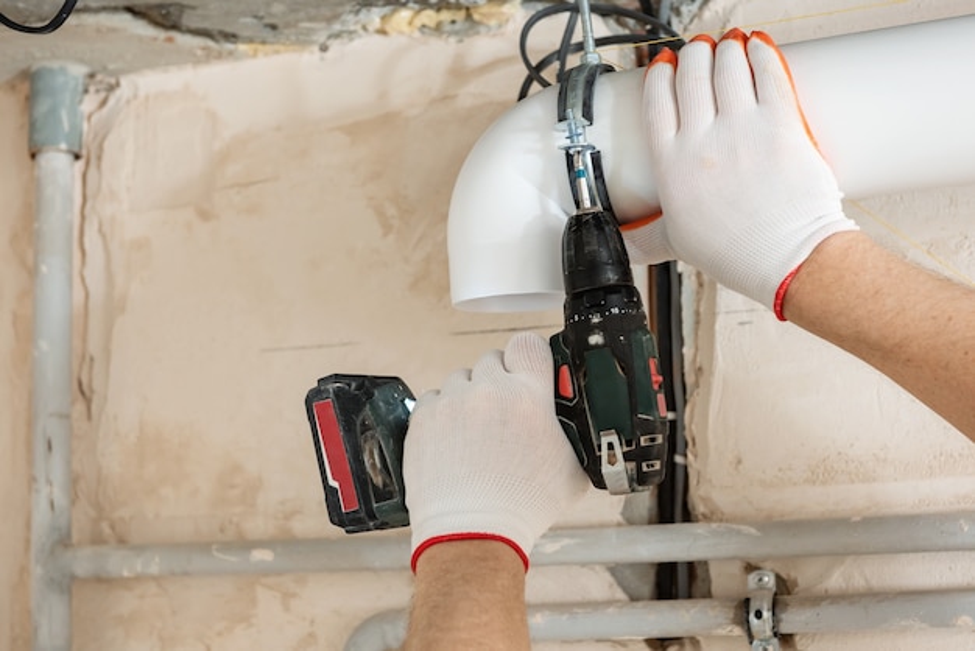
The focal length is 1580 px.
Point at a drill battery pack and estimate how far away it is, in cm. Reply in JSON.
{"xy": [362, 449], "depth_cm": 107.9}
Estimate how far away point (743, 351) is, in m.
1.296
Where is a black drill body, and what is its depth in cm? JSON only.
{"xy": [606, 362], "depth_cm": 101.6}
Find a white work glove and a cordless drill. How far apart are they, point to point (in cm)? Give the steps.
White work glove: at (732, 167), depth ≈ 103.7 cm
Cordless drill: at (583, 382), depth ≈ 102.9 cm
Difference in the image plane ≈ 17.2 cm
Depth difference = 103.7 - 102.9 = 0.8 cm
Straight-line distance = sqrt(difference in the image plane^2 + depth difference^2) = sqrt(17.2^2 + 0.8^2) = 17.2 cm
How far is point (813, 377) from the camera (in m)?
1.273
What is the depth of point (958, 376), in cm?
94.7
